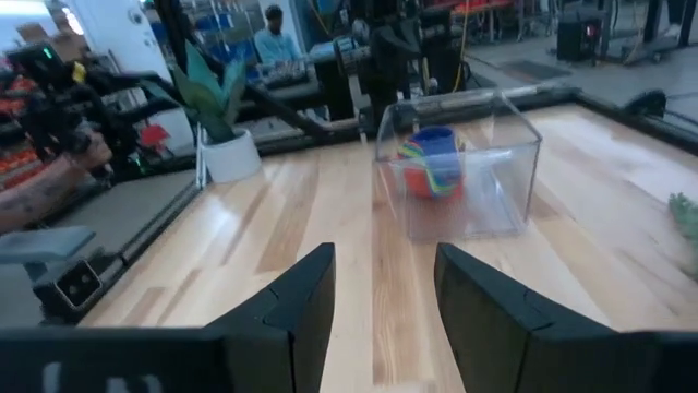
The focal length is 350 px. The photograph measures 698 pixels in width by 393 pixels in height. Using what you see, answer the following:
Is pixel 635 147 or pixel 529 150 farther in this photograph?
pixel 635 147

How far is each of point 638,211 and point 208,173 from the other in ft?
2.241

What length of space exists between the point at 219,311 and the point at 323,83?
0.847 meters

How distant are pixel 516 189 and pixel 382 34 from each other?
30.7 centimetres

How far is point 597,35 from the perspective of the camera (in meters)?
3.695

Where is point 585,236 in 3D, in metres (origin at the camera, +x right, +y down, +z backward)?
(0.226, 0.035, -0.344)

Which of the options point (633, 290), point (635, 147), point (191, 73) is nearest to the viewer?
point (633, 290)

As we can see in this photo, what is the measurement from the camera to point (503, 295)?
0.071 meters

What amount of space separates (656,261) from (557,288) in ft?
0.296

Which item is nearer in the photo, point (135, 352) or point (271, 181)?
point (135, 352)

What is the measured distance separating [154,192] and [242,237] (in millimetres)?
335

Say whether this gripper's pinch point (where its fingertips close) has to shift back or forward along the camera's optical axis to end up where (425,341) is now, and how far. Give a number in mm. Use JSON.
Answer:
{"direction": "forward", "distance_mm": 162}

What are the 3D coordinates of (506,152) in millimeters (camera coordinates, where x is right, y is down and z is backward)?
(137, -44, -318)

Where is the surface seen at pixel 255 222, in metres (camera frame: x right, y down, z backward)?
(-0.143, 0.031, -0.511)

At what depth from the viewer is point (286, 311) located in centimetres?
6.4

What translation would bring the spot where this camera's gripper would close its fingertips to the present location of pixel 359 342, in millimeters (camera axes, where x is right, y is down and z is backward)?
(-7, 94, -174)

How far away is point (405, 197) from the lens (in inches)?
14.11

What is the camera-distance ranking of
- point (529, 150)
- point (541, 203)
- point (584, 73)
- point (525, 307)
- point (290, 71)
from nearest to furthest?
1. point (525, 307)
2. point (529, 150)
3. point (541, 203)
4. point (290, 71)
5. point (584, 73)

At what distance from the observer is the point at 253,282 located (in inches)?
15.04

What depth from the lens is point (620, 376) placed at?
4.1 cm

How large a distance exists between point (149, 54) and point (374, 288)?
2.628 meters

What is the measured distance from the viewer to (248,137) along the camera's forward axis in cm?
68.6

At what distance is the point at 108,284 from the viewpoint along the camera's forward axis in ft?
1.390

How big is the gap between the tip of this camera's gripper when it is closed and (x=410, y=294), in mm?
226

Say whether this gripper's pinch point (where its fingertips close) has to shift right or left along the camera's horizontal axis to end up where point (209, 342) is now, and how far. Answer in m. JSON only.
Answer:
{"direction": "left", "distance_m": 0.025}

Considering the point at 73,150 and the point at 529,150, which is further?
the point at 73,150

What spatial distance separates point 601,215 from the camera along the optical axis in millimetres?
369
